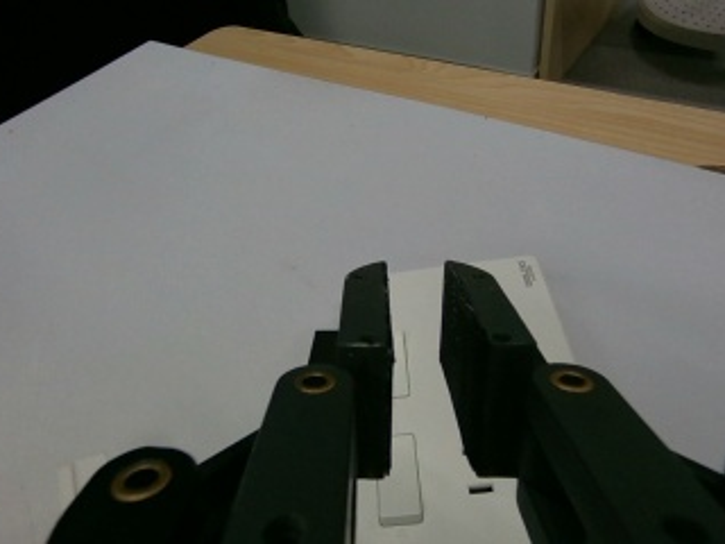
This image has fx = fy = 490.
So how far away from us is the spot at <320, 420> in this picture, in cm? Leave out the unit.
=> 6.3
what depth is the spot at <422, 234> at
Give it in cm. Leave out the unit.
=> 27.3
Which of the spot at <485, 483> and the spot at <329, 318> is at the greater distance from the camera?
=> spot at <329, 318>
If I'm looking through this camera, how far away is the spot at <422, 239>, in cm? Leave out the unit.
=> 27.1
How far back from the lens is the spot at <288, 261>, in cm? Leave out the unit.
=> 27.6
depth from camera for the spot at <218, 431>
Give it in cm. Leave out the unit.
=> 21.3
